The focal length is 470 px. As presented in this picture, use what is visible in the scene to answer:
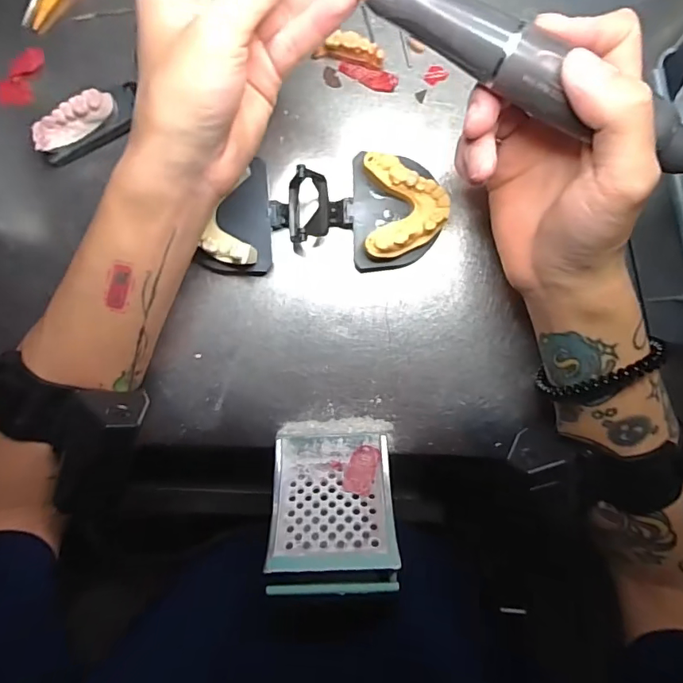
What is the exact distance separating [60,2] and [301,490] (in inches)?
14.04

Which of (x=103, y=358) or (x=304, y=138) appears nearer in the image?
(x=103, y=358)

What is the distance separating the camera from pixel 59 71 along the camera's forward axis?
0.320 m

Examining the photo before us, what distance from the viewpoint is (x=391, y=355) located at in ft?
1.035

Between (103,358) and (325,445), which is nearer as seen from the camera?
(103,358)

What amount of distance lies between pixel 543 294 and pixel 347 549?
7.02 inches

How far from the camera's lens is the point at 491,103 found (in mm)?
206

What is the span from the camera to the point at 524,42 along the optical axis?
0.603 ft

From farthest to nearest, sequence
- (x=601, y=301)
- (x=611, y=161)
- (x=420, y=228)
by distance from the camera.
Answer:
1. (x=420, y=228)
2. (x=601, y=301)
3. (x=611, y=161)

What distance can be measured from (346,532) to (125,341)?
0.167m

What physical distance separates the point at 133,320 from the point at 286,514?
145mm

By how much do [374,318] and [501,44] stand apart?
0.557 ft

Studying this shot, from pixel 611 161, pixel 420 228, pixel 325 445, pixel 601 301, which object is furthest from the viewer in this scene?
pixel 325 445

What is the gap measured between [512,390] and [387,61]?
235 millimetres

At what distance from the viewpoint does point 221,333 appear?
1.036 ft

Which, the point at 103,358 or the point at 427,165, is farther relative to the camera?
the point at 427,165

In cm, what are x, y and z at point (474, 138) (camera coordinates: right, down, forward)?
(6.1, -9.3, 21.5)

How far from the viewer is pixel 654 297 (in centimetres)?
30.2

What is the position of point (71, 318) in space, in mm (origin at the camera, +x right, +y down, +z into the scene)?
(-138, -12, 238)

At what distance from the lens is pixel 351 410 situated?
0.319 m

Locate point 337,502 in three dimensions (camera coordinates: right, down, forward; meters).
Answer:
(-0.002, 0.100, 0.291)

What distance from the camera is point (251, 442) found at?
32.0cm

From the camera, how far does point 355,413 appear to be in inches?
12.55
